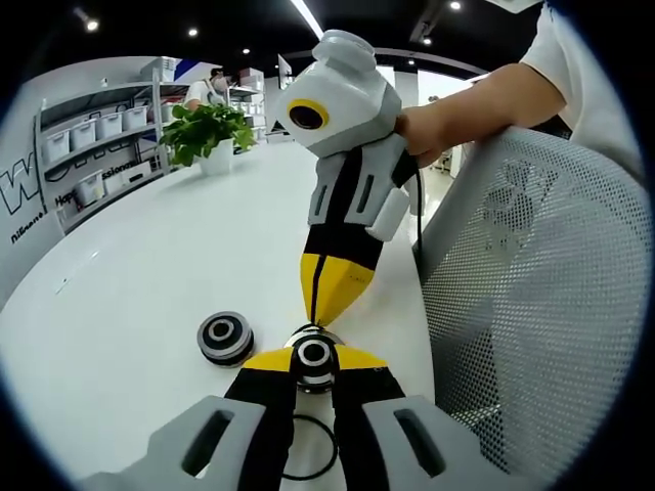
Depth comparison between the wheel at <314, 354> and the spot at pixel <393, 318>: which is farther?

The spot at pixel <393, 318>, by depth.

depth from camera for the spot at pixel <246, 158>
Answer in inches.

Roughly 41 inches from the viewpoint.

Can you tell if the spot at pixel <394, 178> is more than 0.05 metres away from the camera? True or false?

True.

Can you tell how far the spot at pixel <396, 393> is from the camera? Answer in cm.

The camera is 6 centimetres from the spot at pixel <396, 393>.

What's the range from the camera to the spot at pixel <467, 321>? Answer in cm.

I'd estimate 15 centimetres.

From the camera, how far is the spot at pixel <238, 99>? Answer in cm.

Close to 343 centimetres.

